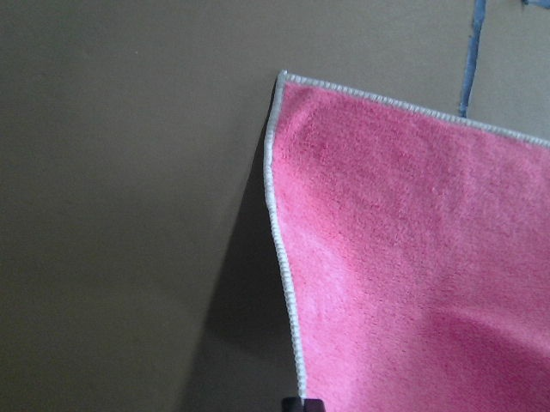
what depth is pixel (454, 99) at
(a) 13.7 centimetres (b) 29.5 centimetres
b
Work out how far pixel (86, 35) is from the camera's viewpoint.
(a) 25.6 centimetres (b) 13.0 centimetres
a
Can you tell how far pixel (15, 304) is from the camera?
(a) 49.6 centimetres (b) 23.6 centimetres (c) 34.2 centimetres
b
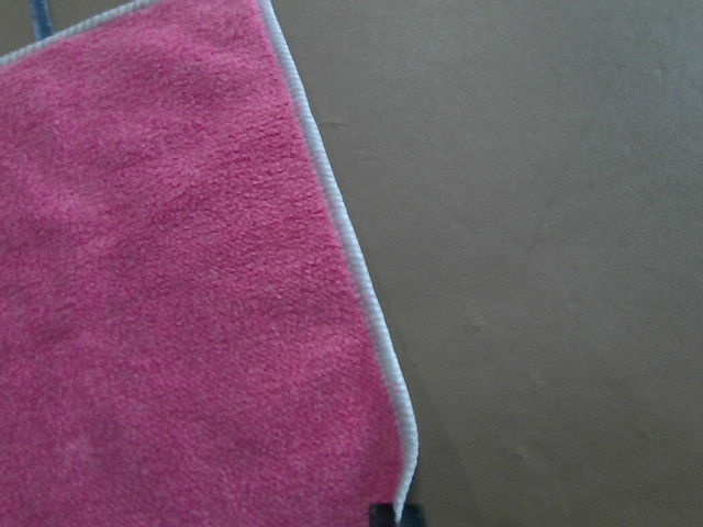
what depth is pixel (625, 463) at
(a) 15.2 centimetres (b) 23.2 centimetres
a
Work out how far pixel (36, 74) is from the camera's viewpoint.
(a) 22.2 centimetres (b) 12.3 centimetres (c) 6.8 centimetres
a
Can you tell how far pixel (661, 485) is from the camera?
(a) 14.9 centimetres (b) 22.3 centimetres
a
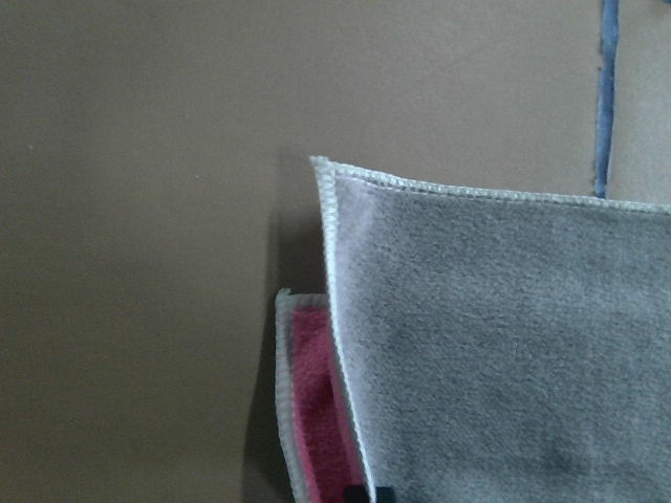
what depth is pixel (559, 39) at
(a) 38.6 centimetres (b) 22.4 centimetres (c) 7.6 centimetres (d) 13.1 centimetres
b
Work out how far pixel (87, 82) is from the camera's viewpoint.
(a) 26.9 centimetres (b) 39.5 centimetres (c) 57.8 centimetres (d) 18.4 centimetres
d
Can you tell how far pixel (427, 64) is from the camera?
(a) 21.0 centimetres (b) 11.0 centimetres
a
